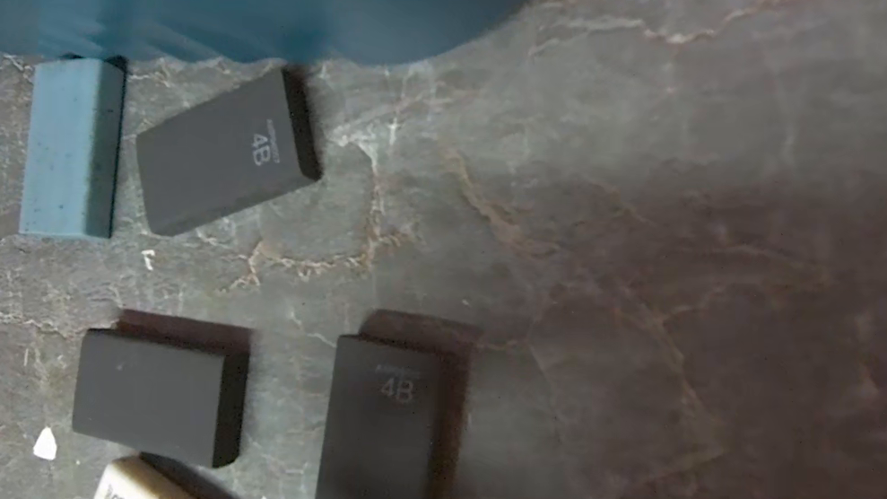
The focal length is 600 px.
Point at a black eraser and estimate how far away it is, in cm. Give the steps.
Pixel: (225, 155)
Opposite edges: (205, 103), (246, 209)
Size in the image = √((246 − 205)² + (209 − 103)²) = 114 px
Physical size ≈ 2.6 cm
Distance from the camera = focal length × physical size ÷ size in the image = 600 × 2.6 ÷ 114 = 13.7 cm
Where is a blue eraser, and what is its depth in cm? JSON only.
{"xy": [70, 147], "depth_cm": 16.1}
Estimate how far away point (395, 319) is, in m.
0.14
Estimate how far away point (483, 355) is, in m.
0.13
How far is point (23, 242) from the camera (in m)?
0.18
